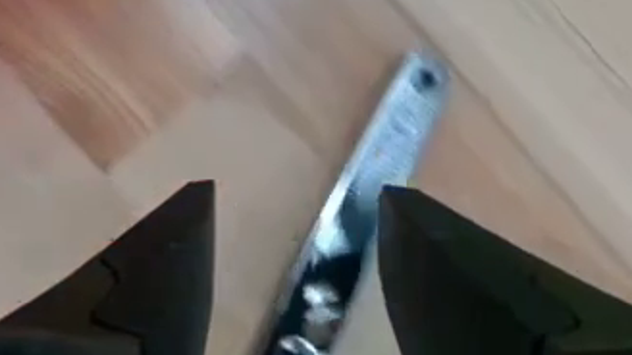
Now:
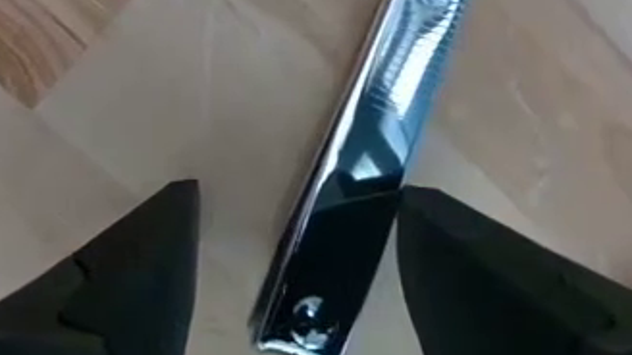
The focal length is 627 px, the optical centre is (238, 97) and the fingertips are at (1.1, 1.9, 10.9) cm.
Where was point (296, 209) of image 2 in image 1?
[290, 269]
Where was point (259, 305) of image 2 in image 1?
[254, 342]
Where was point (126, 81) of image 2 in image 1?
[174, 161]
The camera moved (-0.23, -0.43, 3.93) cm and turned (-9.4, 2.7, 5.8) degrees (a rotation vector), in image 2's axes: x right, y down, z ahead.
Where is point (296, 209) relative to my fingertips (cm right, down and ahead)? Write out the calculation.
Same point in image 1: (290, 269)
Lens distortion: small
With the camera's turn undone = (290, 269) rotated by (9.4, -2.7, -5.8) degrees = (271, 158)
Shift in y = 158 - 209 = -51 px
Pixels from centre = 158 - 97 = 61 px
Depth = (focal length * move down - pixels from centre * move ahead) / shift = (627 * (-0.43) - 61 * 3.93) / (-51) = (-269.61 - 239.73) / (-51) = -509.34 / (-51) = 10.0 cm
Right of the camera = (x - centre x) * depth / focal length = (296 - 238) * 10.0 / 627 = 0.9 cm
Down from the camera = (y - centre y) * depth / focal length = (209 - 97) * 10.0 / 627 = 1.8 cm
From the fingertips = (right, down, depth) - fingertips = (0.9, 1.8, 10.0) - (1.1, 1.9, 10.9) = (-0.2, -0.1, -0.9) cm
Between the fingers? yes
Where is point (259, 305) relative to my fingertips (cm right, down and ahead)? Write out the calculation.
Same point in image 1: (254, 342)
Lens distortion: small
With the camera's turn undone = (254, 342) rotated by (9.4, -2.7, -5.8) degrees = (243, 228)
Shift in y = 228 - 305 = -77 px
Pixels from centre = 228 - 97 = 131 px
Depth = (focal length * move down - pixels from centre * move ahead) / shift = (627 * (-0.43) - 131 * 3.93) / (-77) = (-269.61 - 514.83) / (-77) = -784.44 / (-77) = 10.2 cm
Right of the camera = (x - centre x) * depth / focal length = (259 - 238) * 10.2 / 627 = 0.3 cm
Down from the camera = (y - centre y) * depth / focal length = (305 - 97) * 10.2 / 627 = 3.4 cm
From the fingertips = (right, down, depth) - fingertips = (0.3, 3.4, 10.2) - (1.1, 1.9, 10.9) = (-0.8, 1.5, -0.7) cm
Between the fingers? maybe
